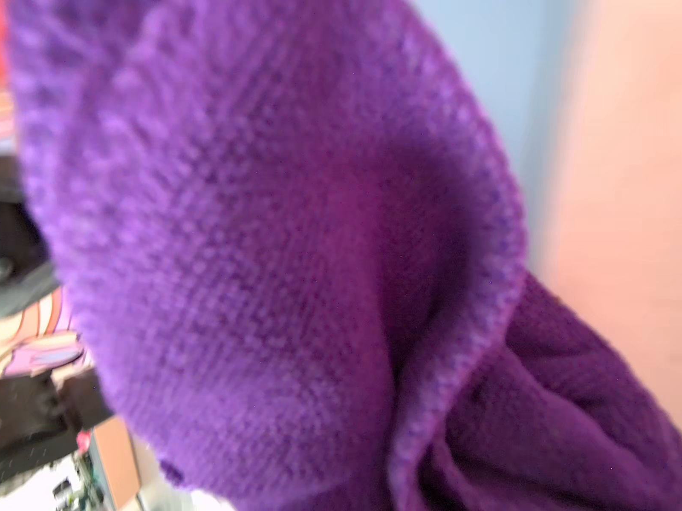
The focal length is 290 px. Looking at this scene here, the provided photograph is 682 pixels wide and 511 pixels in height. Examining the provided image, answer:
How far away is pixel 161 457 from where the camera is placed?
0.07m

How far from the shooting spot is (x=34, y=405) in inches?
11.59

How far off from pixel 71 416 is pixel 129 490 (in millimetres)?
361

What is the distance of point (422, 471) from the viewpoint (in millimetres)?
73

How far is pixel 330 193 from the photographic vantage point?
0.07 metres

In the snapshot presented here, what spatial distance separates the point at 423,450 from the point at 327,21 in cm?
9.1

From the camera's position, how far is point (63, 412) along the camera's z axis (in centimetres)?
30.9

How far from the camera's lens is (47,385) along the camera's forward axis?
1.026 ft

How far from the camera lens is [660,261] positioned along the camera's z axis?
0.07 meters

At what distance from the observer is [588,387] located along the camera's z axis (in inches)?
2.76

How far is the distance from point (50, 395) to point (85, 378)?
3.1 cm

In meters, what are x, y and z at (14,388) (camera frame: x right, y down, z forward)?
(-0.321, 0.122, 0.288)

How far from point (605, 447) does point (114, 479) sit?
72.7cm

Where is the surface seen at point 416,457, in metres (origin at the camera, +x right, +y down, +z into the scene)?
(0.018, 0.045, 0.069)

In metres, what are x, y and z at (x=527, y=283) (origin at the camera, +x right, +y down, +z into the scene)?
(0.049, 0.007, 0.074)

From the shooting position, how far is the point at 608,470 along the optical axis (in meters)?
0.06
